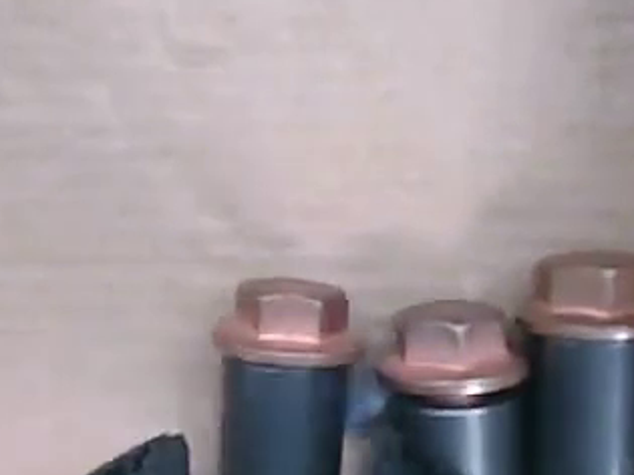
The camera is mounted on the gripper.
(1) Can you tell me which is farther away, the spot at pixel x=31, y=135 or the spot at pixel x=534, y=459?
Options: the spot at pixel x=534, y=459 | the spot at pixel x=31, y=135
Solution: the spot at pixel x=31, y=135
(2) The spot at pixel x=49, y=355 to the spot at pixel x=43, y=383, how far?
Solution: 0.5 cm.
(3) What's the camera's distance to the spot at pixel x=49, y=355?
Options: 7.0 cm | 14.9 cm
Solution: 14.9 cm
